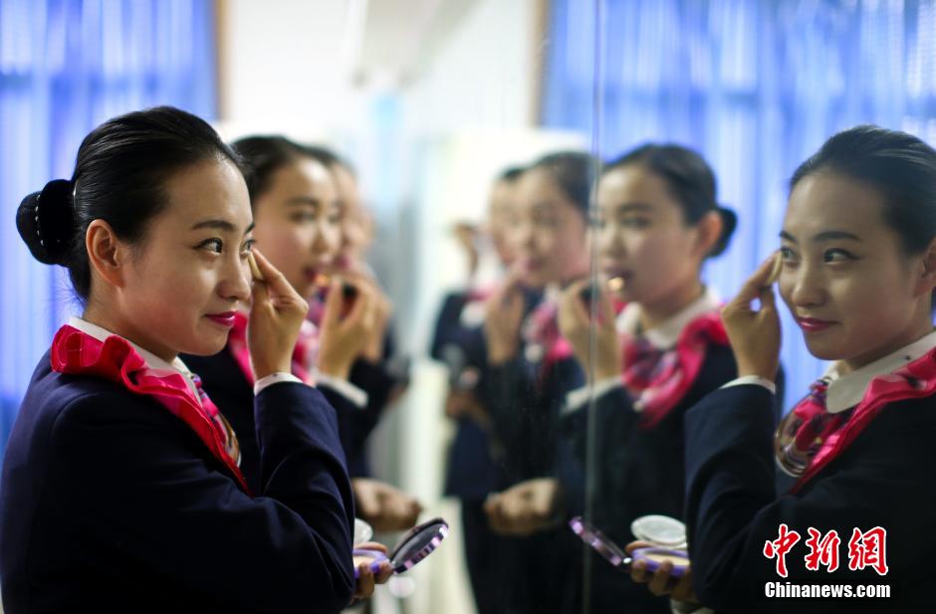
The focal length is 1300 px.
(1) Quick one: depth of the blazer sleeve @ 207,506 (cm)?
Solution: It's roughly 120.2cm from the lens.
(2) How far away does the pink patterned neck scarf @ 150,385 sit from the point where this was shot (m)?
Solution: The depth is 1.222m.
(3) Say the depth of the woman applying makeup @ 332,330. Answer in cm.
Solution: I'd say 161.5cm.
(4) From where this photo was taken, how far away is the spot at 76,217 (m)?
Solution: Its depth is about 1.243m.
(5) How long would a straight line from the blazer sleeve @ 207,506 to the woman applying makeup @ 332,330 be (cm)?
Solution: approx 44.7cm
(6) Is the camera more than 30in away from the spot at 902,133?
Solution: Yes
